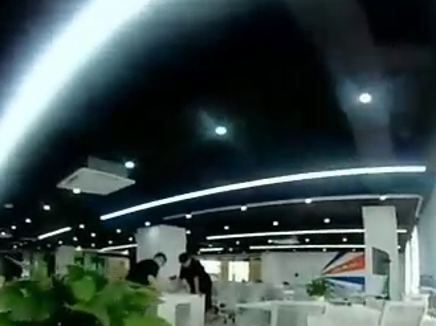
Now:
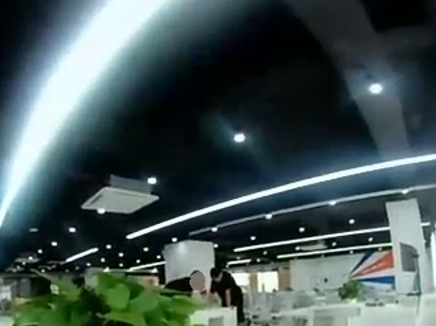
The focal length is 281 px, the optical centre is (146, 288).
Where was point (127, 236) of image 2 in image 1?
[101, 217]
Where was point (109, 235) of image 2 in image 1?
[83, 215]
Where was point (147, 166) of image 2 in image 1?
[127, 150]
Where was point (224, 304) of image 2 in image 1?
[193, 290]
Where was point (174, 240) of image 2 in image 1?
[147, 224]
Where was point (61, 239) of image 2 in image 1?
[35, 216]
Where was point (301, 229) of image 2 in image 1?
[275, 223]
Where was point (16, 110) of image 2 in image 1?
[1, 87]
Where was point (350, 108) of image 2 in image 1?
[337, 114]
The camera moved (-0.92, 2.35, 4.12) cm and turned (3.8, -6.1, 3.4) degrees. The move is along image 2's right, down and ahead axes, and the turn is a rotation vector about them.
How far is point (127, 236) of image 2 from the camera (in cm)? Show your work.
Match in image 1: (101, 217)
Lens distortion: small
Corrected for the turn = (101, 217) rotated by (-3.8, 6.1, -3.4) degrees = (128, 239)
Shift in y = 239 - 236 = 3 px, too small to triangulate
Estimated depth ~ 544.2 cm
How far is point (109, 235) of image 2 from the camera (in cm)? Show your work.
Match in image 1: (83, 215)
Lens distortion: small
Corrected for the turn = (83, 215) rotated by (-3.8, 6.1, -3.4) degrees = (111, 239)
Shift in y = 239 - 235 = 4 px, too small to triangulate
Estimated depth ~ 545.6 cm
